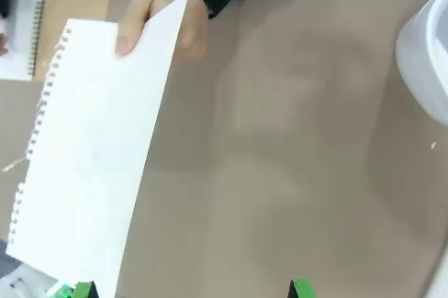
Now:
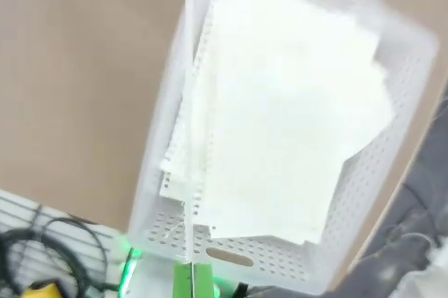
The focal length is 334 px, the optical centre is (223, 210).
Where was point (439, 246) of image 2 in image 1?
out of view
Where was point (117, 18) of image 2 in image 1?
[383, 230]
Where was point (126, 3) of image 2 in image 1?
[391, 217]
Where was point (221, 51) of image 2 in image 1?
out of view
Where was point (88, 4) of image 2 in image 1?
[357, 215]
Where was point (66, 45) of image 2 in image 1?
[335, 247]
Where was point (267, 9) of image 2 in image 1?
out of view
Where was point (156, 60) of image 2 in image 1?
[413, 264]
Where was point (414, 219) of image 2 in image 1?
out of view
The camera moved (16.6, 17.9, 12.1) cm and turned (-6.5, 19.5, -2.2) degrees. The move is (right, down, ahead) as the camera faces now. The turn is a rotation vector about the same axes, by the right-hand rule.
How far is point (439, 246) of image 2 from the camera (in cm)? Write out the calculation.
Same point in image 1: out of view, so can't triangulate
Depth by eye ~ 132.1 cm
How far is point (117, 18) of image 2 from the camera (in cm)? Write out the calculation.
Same point in image 1: (383, 230)
Lens distortion: too large to triangulate
Depth by eye ~ 28.9 cm
